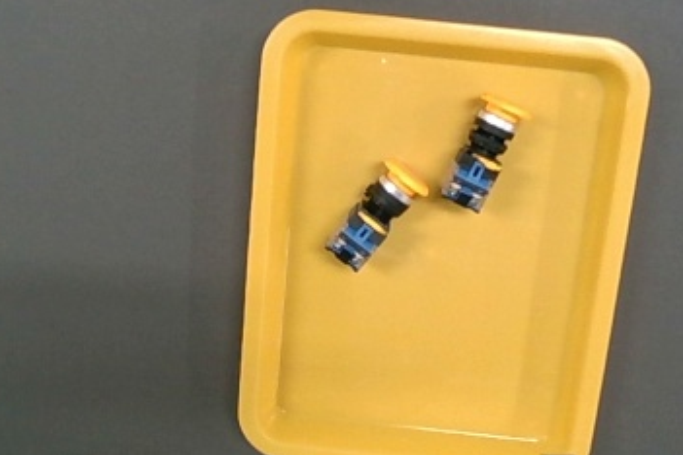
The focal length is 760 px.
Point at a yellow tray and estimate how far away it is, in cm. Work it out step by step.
Position in the image: (450, 360)
Edge pixels: (251, 230), (618, 268)
Size in the image = √((618 − 251)² + (268 − 230)²) = 369 px
Physical size ≈ 26.3 cm
Depth = focal length × physical size / size in the image = 760 × 26.3 / 369 = 54.2 cm
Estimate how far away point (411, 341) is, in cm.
57.7
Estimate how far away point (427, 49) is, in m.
0.527
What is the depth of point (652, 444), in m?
0.582
